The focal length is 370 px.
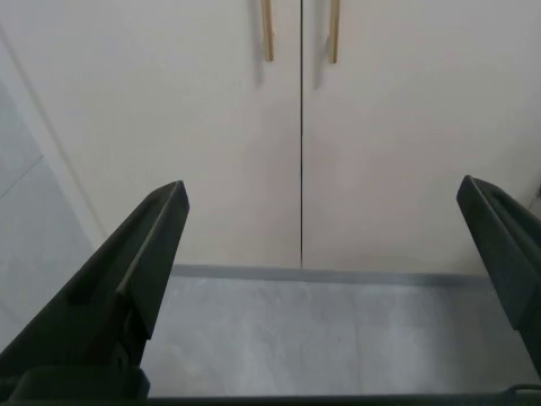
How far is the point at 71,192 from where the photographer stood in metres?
0.69

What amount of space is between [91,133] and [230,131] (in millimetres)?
224

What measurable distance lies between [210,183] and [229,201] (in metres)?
0.05

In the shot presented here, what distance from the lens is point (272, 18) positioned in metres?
0.45

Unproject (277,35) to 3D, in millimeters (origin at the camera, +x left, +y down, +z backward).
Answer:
(-10, -215, -467)

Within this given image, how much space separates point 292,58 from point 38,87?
1.220 ft

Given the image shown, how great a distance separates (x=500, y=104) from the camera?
0.49 m

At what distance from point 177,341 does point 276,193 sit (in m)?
0.44

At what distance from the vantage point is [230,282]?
95.0 cm

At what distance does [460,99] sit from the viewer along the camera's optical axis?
0.50 m

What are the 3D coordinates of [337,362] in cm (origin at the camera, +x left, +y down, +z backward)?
(-14.4, 34.2, -76.8)

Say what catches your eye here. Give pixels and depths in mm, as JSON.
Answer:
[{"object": "cabinet doors", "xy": [390, 134], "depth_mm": 549}]

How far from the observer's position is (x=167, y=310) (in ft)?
2.94

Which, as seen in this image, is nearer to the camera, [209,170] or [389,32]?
[389,32]

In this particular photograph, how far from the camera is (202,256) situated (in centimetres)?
80.1

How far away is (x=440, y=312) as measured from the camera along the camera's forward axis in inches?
32.67

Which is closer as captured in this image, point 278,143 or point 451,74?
point 451,74
